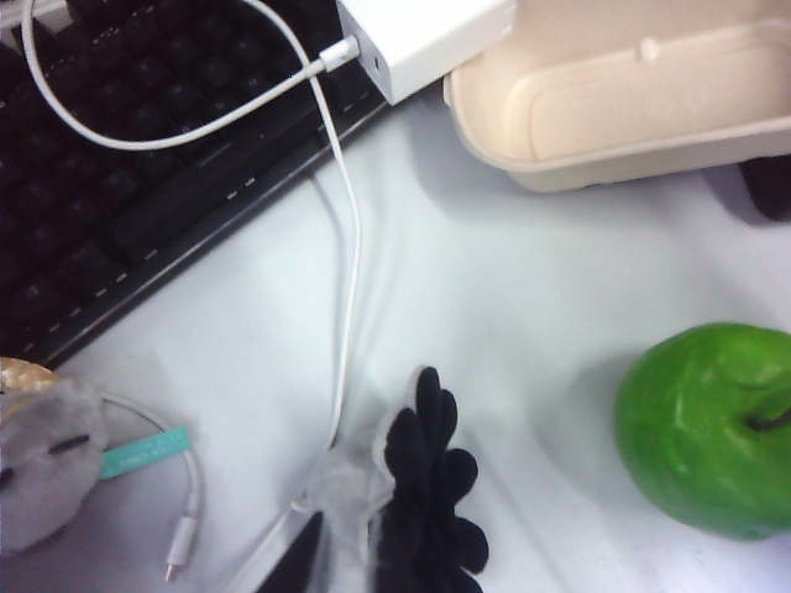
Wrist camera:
(1) How far is the keyboard located at (124, 198) laterally from where the fingertips are?
Solution: 11.4 cm left
(2) How far left or right of the fingertips is the octopus located at (427, 507)?
Solution: 1.6 cm right
(3) Along the gripper's pointing direction, would the octopus located at (427, 507) lie beyond a 4.3 cm advance? Yes or no?
Solution: Yes
(4) What's the approach distance from the fingertips to the keyboard located at (124, 198)?
Solution: 16.8 cm
